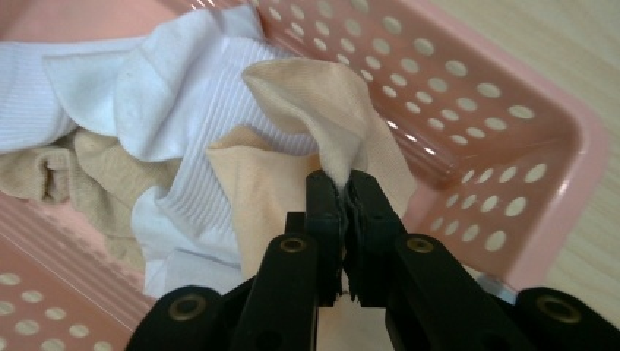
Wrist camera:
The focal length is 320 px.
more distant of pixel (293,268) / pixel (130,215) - pixel (130,215)
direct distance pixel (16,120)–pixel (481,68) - 22.7 cm
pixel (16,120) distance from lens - 16.9 cm
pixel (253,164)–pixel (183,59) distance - 6.9 cm
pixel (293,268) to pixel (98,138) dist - 15.2 cm
